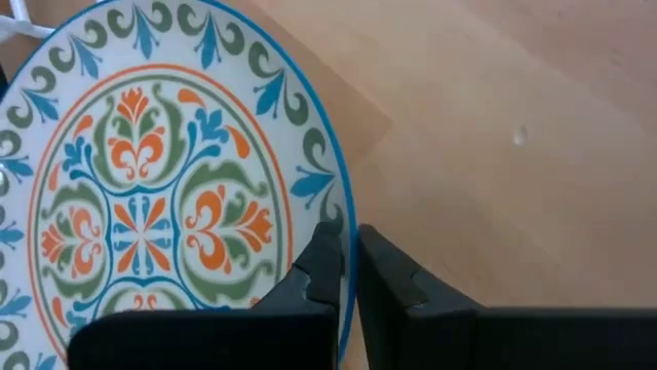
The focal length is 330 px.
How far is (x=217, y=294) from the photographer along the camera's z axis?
0.130 meters

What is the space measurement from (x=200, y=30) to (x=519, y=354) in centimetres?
14.8

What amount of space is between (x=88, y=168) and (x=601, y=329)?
0.615ft

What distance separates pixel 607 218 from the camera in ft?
0.301

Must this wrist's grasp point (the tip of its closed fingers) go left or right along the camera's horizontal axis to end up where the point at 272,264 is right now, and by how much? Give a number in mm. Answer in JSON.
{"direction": "left", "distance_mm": 31}

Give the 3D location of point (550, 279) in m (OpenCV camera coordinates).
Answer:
(0.065, 0.028, 0.096)

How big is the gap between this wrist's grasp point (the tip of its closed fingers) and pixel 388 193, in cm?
1.8

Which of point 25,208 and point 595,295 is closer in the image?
point 595,295

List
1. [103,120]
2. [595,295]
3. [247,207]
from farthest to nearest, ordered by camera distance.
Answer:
[103,120] → [247,207] → [595,295]

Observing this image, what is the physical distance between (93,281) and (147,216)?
0.043 meters

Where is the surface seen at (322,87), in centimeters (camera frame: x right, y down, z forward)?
(-0.2, -3.5, 12.3)

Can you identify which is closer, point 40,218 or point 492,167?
point 492,167

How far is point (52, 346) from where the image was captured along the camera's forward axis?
158 mm

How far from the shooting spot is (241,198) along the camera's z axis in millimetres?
129

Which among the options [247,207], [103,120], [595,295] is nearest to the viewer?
[595,295]

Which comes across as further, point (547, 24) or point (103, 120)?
point (103, 120)

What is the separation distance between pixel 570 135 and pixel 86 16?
20.3cm

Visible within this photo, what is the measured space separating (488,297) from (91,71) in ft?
0.624

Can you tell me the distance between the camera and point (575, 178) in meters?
0.095

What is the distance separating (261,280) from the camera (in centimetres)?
12.4

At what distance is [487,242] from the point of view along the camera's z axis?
10.2cm

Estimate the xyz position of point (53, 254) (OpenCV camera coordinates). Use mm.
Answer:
(-133, 35, 161)

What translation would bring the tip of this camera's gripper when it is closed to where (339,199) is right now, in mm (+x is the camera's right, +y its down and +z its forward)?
(-7, -13, 5)

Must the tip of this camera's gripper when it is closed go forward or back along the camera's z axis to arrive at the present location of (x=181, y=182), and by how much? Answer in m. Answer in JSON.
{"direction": "forward", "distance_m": 0.029}

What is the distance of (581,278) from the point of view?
3.68 inches

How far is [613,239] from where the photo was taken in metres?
0.091
